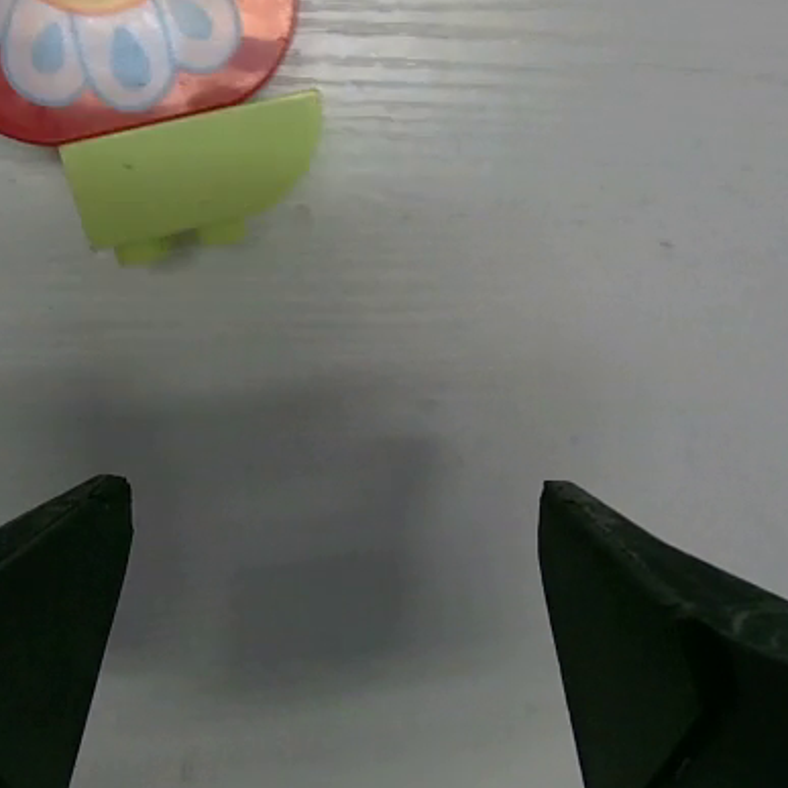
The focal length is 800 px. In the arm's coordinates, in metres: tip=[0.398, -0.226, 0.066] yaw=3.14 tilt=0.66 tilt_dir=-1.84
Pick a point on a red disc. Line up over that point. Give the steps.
Red disc: at (102, 13)
Where the gripper would land: (298, 425)
Gap right in the picture ≈ -0.036 m
Gap up in the picture ≈ 0.085 m
Picture right, in the arm's axes = (cos(yaw), sin(yaw)) = (cos(3.14), sin(3.14)) = (-1.000, 0.002)
Picture up, in the arm's axes = (-sin(yaw), cos(yaw)) = (-0.002, -1.000)
Move = gap right × picture right + gap up × picture up = -0.036 × (-1.000, 0.002) + 0.085 × (-0.002, -1.000) = (0.036, -0.085) m
Goal = tip + move = (0.398, -0.226) + (0.036, -0.085) = (0.434, -0.311) m
Length of the move = √(0.036² + (-0.085)²) = 0.092 m
Lined up to begin with (within 0.02 m)? 0.092 ≥ 0.02, so no
